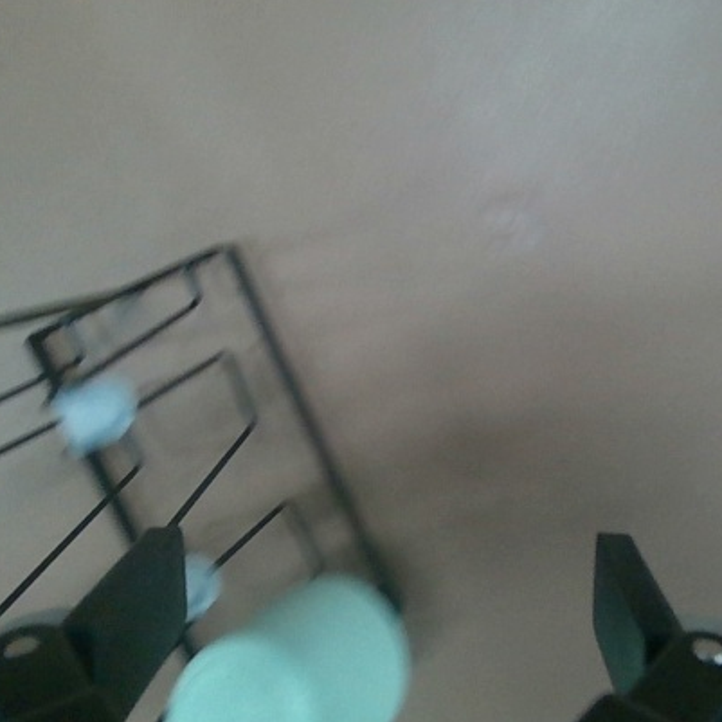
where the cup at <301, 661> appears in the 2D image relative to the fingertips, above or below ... Below.
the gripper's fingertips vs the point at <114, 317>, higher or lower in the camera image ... Lower.
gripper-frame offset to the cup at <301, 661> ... Left by 1.8 in; down by 4.1 in; forward by 4.2 in.
